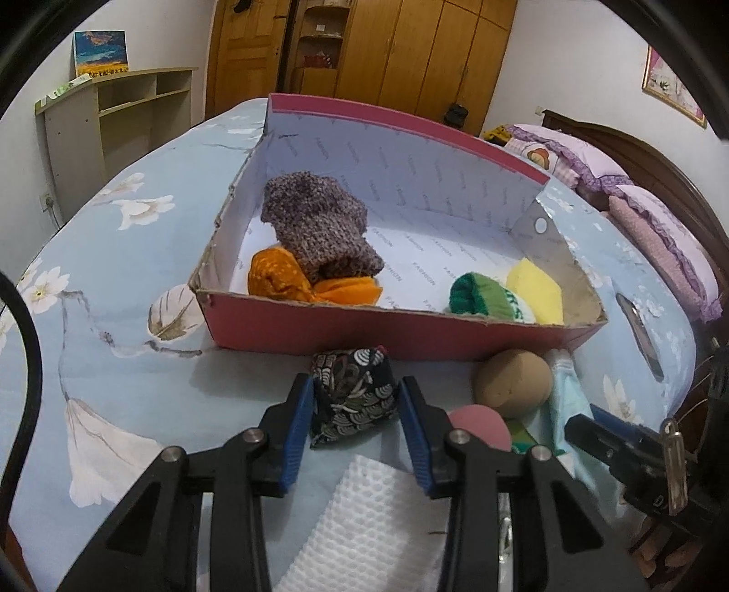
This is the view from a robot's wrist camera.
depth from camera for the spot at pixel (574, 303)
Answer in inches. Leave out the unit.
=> 7.7
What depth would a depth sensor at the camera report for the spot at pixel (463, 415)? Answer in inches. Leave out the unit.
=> 4.1
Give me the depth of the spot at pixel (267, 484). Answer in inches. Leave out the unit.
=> 2.5
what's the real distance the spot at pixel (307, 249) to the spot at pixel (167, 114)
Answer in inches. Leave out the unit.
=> 85.9
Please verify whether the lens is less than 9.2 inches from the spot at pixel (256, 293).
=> Yes
